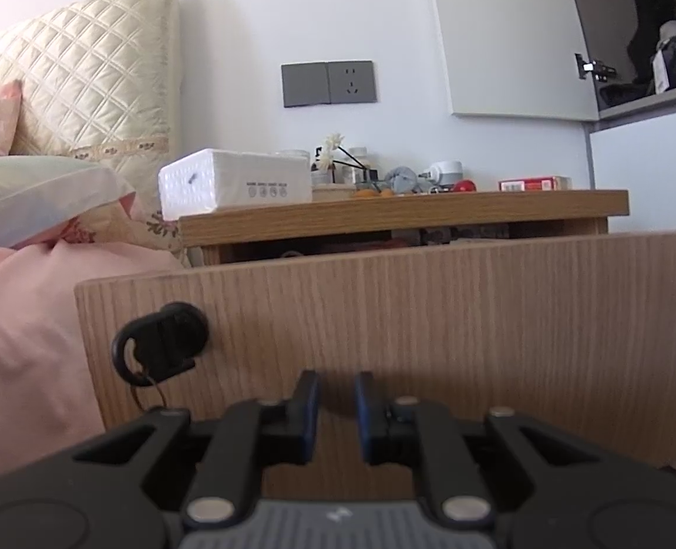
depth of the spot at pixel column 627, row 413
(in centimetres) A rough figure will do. 17 centimetres
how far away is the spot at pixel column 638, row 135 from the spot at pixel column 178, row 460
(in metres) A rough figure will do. 0.87 metres
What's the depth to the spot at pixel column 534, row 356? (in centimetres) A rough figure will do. 16 centimetres
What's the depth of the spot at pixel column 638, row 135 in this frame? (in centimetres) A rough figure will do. 64 centimetres
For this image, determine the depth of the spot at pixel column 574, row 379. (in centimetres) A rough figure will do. 17 centimetres
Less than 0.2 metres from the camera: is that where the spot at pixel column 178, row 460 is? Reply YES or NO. YES
